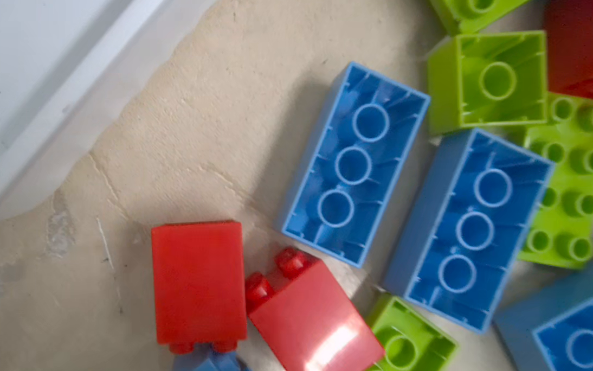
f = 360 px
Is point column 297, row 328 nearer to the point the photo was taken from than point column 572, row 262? Yes
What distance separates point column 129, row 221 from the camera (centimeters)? 14.3 centimeters
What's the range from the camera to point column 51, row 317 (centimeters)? 13.3 centimeters
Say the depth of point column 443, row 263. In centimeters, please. 14.9 centimeters
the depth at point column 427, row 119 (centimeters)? 17.4 centimeters
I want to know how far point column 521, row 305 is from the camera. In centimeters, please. 17.1 centimeters
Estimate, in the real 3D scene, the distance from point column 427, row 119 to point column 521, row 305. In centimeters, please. 8.0 centimeters
